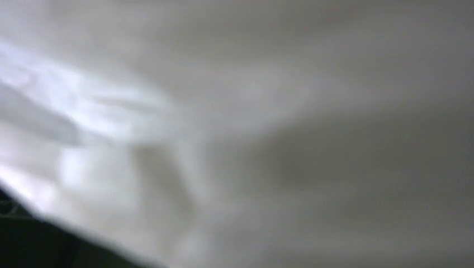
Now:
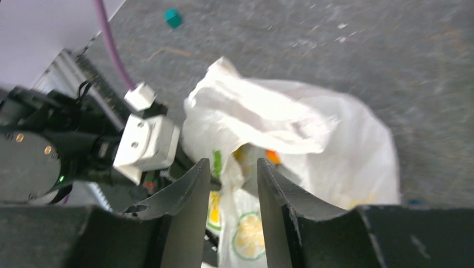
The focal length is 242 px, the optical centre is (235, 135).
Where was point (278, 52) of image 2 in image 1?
out of view
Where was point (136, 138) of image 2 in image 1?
moved
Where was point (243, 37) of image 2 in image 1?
out of view
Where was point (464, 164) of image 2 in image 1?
out of view
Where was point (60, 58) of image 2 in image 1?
out of view
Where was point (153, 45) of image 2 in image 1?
out of view
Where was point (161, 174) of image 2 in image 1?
out of view
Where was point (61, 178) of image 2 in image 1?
moved
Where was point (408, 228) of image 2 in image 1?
on the gripper
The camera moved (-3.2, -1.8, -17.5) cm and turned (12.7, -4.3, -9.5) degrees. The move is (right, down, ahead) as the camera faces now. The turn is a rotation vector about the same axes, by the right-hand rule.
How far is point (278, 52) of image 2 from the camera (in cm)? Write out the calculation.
Same point in image 1: out of view, so can't triangulate
Estimated depth ≈ 40.5 cm
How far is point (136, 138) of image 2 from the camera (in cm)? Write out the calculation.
Same point in image 1: it moved, so can't triangulate
Estimated depth ≈ 20.4 cm
